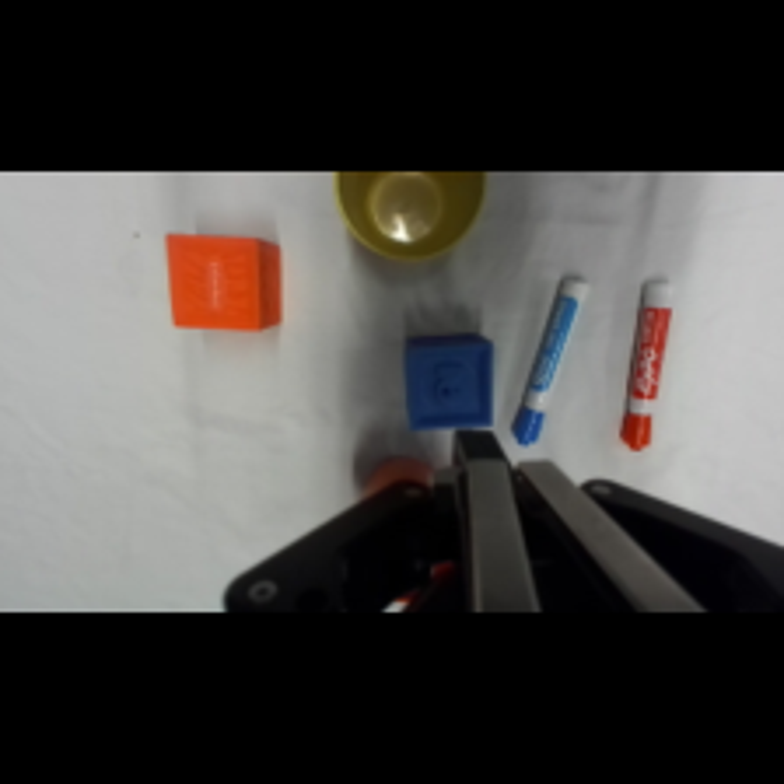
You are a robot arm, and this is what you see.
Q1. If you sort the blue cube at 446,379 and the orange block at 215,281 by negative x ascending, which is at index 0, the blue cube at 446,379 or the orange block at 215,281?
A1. The blue cube.

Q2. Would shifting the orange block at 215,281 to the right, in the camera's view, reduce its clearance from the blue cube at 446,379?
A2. Yes.

